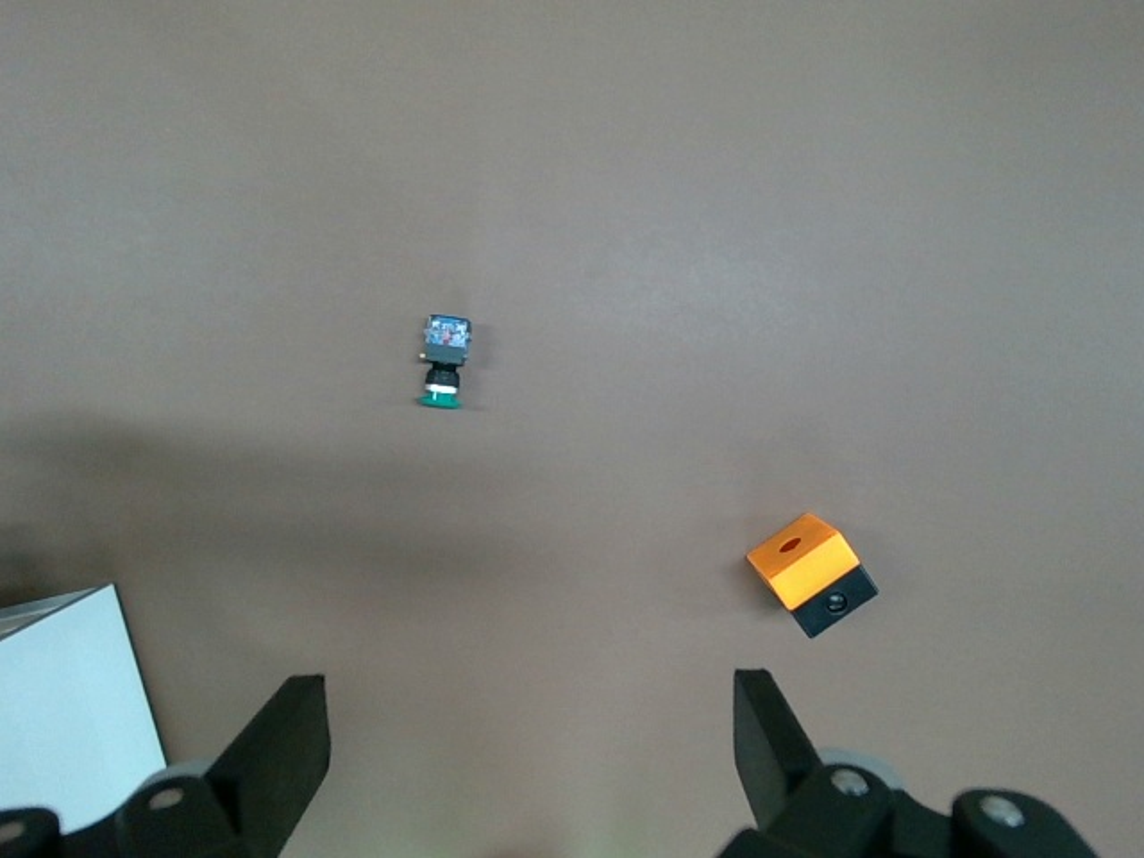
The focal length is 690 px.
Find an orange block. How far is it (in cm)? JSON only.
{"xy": [808, 555], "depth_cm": 57.2}
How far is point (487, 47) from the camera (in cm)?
59.0
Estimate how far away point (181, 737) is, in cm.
65.5
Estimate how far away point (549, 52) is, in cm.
59.2
